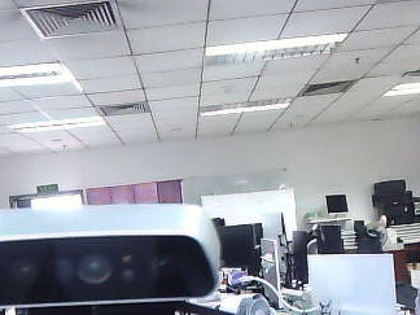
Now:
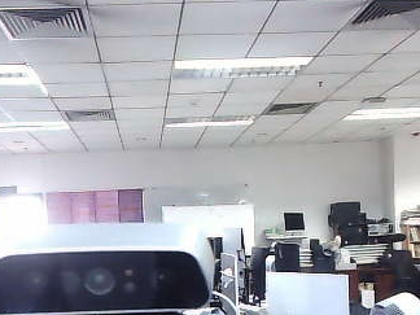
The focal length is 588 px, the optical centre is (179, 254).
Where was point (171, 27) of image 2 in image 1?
[201, 14]
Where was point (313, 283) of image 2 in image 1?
[356, 264]
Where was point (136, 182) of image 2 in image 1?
[174, 172]
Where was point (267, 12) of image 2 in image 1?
out of view
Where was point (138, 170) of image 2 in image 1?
[175, 161]
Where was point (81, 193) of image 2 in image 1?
[120, 188]
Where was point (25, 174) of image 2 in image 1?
[65, 171]
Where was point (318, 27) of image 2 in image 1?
[351, 2]
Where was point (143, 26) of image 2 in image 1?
[172, 15]
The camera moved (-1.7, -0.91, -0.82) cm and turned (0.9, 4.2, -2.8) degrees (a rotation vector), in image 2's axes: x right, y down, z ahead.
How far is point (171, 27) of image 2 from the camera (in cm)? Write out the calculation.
Match in image 1: (201, 14)
Lens distortion: small
Without the rotation = (201, 14) rotated by (-0.9, -4.2, 2.8) degrees = (169, 25)
Shift in x = 169 − 171 = -2 px, too small to triangulate
Estimated depth ≈ 394.4 cm
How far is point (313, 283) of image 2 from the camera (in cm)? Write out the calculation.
Match in image 1: (356, 264)
Lens distortion: small
Without the rotation = (356, 264) rotated by (-0.9, -4.2, 2.8) degrees = (309, 280)
Shift in x = 309 − 313 = -4 px, too small to triangulate
Estimated depth ≈ 273.2 cm
